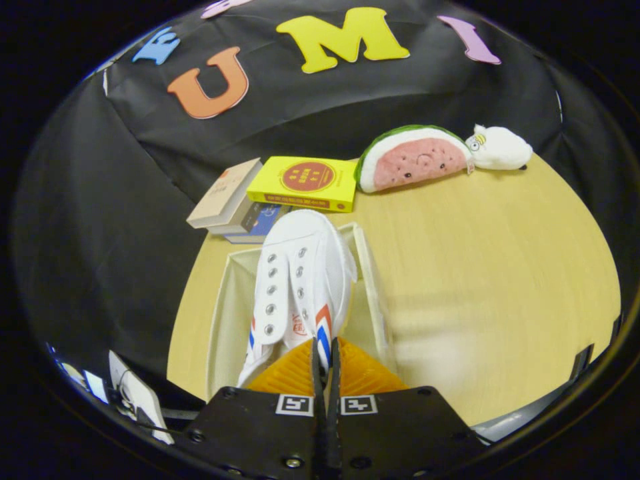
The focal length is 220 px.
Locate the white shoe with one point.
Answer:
(297, 280)

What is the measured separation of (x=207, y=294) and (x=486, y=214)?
69.7 centimetres

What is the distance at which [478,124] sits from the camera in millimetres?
499

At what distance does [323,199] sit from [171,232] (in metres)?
0.74

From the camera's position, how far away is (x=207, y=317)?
44.1 cm

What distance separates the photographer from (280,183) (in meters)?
0.51

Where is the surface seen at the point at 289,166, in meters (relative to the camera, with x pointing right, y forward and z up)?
(-0.086, 0.547, 0.228)

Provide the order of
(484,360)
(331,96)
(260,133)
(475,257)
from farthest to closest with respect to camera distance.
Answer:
(260,133)
(331,96)
(475,257)
(484,360)

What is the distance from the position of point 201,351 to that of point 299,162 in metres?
0.61

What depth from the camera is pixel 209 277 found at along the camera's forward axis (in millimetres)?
533

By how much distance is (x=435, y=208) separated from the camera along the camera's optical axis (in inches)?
16.28

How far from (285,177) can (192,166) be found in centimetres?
56.4

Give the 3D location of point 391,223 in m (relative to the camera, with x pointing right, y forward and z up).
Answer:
(0.149, 0.431, 0.041)

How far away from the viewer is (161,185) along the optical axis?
726mm

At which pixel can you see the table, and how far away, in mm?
(500, 267), 272 mm

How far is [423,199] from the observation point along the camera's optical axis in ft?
1.45

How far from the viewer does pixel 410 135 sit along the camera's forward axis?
0.39m

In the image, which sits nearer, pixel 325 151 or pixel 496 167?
pixel 496 167

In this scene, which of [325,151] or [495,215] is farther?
[325,151]
